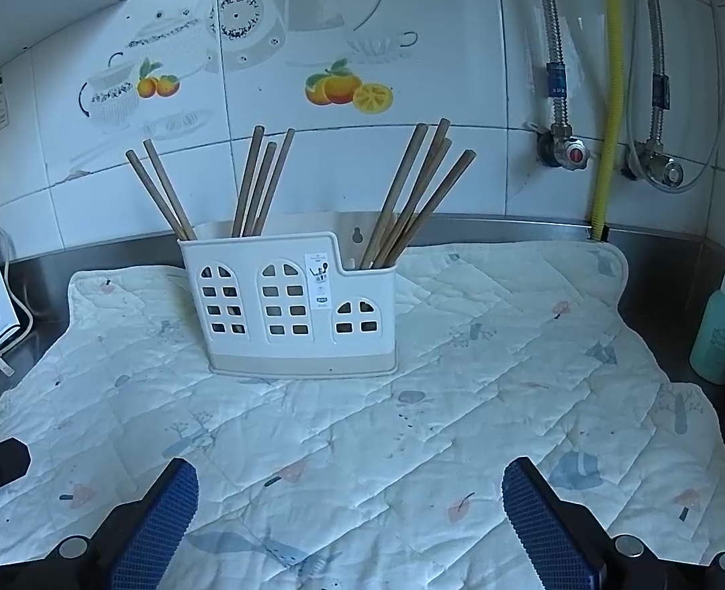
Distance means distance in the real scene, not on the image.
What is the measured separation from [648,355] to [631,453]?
0.173m

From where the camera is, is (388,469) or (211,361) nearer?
(388,469)

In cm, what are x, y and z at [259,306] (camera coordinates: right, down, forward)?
(-9.2, 0.9, 36.2)

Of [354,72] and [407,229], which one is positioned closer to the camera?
[407,229]

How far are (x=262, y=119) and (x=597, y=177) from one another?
0.410 metres

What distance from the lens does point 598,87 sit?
0.398 m

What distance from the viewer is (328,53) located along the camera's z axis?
16.56 inches

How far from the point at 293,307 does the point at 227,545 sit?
0.206 m

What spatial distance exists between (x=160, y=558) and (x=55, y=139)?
2.145 ft

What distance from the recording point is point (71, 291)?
0.529m

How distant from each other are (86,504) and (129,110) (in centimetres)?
47.7

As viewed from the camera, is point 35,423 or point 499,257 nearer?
point 35,423

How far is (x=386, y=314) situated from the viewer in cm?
36.6

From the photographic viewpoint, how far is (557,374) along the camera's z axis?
14.50 inches

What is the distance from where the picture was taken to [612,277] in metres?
0.457

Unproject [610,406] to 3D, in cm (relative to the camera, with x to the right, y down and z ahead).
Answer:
(22.4, 9.2, 31.3)

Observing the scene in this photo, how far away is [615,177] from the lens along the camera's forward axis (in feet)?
1.440

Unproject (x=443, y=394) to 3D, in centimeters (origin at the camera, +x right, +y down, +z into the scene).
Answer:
(7.2, 8.6, 35.4)

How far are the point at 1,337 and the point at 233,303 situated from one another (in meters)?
0.477

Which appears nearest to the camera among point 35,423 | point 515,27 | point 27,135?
point 35,423

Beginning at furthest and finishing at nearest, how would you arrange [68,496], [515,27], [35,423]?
[515,27] → [35,423] → [68,496]

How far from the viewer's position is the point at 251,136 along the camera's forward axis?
1.536ft

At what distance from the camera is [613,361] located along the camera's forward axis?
377mm
